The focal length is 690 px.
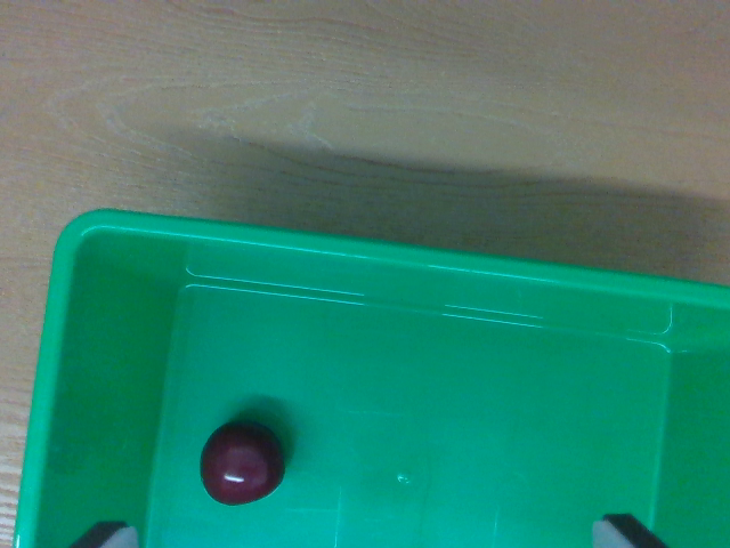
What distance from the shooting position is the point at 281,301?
0.48 m

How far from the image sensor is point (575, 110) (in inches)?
19.29

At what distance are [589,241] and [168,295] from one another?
0.954 ft

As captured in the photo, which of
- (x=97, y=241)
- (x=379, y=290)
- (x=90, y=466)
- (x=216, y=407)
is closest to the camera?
(x=97, y=241)

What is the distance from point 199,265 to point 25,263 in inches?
5.12

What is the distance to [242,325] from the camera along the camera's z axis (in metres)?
0.48

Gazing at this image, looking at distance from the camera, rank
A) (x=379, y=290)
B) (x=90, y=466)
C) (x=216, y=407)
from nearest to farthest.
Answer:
(x=90, y=466), (x=379, y=290), (x=216, y=407)

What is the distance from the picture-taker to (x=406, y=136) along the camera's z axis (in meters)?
0.49

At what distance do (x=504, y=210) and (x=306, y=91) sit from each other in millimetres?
162

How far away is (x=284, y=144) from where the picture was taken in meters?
0.49

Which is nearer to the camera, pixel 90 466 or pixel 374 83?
pixel 90 466

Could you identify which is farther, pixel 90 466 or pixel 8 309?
pixel 8 309

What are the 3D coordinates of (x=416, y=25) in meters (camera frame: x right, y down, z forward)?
(0.033, -0.180, 0.492)

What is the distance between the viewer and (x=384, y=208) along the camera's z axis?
489 millimetres

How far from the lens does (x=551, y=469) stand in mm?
480

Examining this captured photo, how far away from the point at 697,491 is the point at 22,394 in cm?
44.9

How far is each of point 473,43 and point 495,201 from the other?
0.366 ft

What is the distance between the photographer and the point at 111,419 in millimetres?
416

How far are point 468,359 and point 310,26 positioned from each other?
0.26 meters

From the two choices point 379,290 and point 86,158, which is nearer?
point 379,290

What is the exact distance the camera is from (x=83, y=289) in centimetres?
36.9

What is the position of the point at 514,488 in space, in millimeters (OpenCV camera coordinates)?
(99, 141, 480)

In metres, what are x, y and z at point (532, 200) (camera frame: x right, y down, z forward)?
(0.113, -0.057, 0.488)
